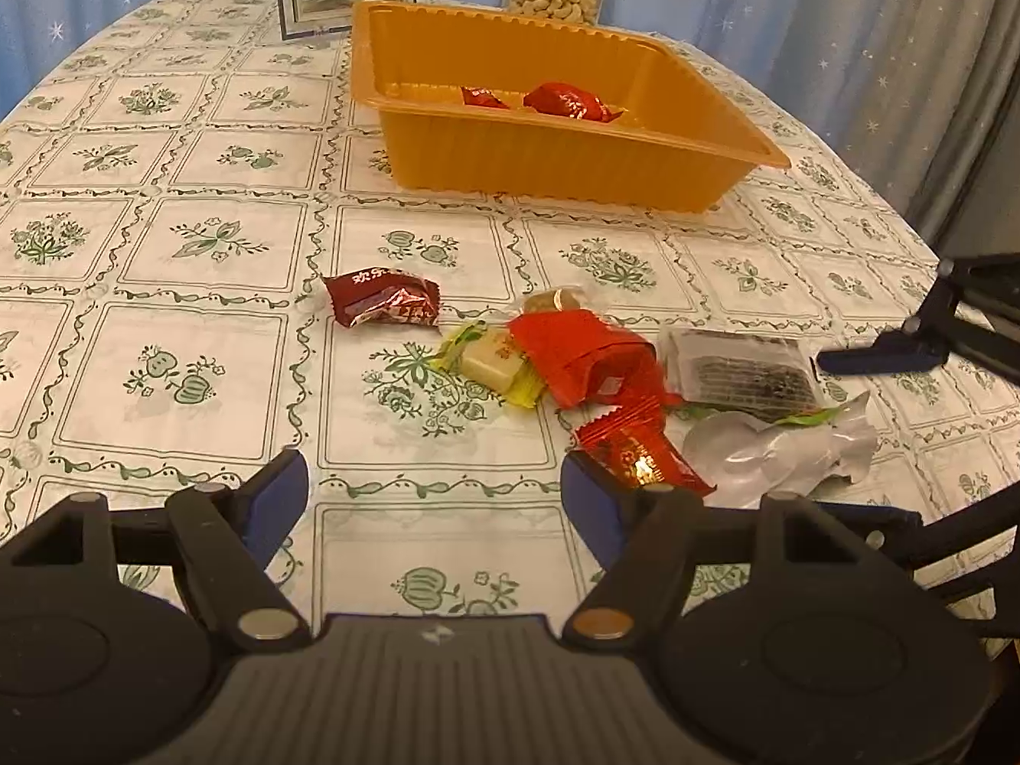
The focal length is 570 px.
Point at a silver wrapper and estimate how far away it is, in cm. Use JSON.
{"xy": [771, 450], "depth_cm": 18.9}
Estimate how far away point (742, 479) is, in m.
0.186
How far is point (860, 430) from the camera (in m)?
0.199
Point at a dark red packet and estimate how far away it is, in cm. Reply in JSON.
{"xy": [382, 296], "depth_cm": 23.3}
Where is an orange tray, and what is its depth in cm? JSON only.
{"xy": [549, 174], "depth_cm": 31.8}
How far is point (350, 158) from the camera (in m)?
0.342
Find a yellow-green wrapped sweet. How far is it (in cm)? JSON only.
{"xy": [490, 362], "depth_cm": 22.0}
